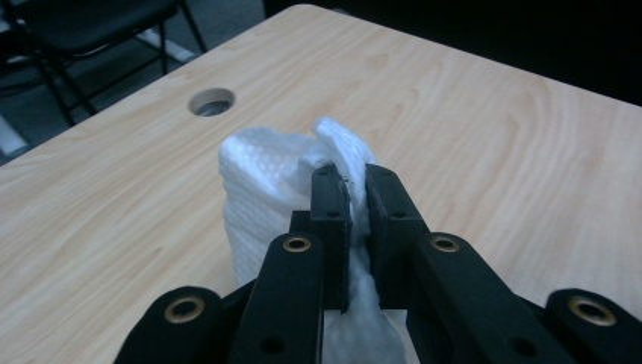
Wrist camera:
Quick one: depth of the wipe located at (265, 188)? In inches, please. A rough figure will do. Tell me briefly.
Maybe 5 inches.

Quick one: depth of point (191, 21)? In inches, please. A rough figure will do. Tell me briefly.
Maybe 41 inches.

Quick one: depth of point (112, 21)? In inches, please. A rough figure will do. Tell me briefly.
Maybe 34 inches.

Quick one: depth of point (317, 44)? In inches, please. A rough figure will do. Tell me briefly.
Maybe 16 inches.

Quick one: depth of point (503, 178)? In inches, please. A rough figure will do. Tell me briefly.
Maybe 11 inches.

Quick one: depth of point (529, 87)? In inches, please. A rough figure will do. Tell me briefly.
Maybe 14 inches.

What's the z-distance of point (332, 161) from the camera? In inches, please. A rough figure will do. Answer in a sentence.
The depth is 4 inches.

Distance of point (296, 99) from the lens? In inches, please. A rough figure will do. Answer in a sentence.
It's 14 inches away.

